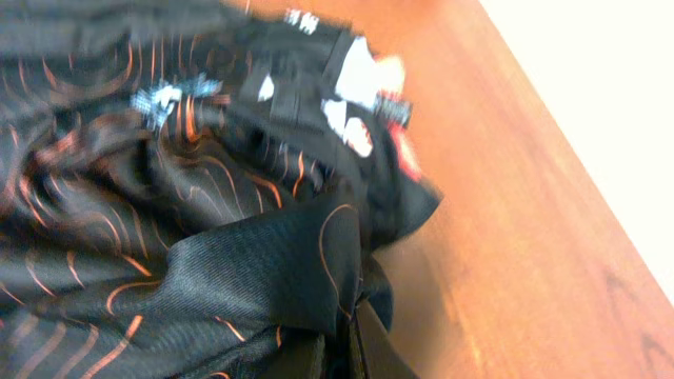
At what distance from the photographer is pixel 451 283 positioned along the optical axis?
0.350 metres

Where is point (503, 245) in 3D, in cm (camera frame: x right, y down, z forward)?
(19.0, 6.5, 39.4)

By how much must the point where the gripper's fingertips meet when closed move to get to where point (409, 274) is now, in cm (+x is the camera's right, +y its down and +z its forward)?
(7.0, 5.0, 24.1)

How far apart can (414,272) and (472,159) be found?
17.3cm

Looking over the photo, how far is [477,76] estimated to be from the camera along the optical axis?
0.489 m

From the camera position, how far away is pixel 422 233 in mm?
360

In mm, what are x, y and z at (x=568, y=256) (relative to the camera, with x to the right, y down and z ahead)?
(288, 84, 427)

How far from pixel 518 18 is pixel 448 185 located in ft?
1.129

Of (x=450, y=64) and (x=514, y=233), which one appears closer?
(x=514, y=233)

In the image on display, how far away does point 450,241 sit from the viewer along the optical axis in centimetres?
36.9

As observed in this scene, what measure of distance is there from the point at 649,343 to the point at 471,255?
0.902ft

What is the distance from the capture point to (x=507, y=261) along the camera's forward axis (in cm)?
38.7

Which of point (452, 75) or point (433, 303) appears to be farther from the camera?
point (452, 75)

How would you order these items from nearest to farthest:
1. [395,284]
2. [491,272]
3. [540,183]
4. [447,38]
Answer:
[395,284], [491,272], [540,183], [447,38]

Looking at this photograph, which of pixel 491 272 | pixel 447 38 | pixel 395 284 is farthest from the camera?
pixel 447 38

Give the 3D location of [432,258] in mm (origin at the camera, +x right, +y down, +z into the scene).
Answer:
(96, 71, 353)

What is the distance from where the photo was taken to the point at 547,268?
0.406 m

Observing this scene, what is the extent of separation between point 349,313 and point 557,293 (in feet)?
1.366

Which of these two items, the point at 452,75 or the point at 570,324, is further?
the point at 452,75

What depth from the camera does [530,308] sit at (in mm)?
376

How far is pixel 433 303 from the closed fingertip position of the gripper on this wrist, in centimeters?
26.9

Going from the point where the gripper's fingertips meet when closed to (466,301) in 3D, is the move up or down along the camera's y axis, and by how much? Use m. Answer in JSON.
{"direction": "down", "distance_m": 0.081}

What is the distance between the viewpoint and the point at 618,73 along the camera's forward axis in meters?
0.453

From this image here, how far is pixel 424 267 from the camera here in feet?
1.134

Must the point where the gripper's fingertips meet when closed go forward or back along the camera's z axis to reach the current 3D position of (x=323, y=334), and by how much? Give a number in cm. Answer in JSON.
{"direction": "back", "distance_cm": 2.2}

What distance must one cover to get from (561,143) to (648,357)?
292 millimetres

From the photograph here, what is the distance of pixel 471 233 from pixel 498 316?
91mm
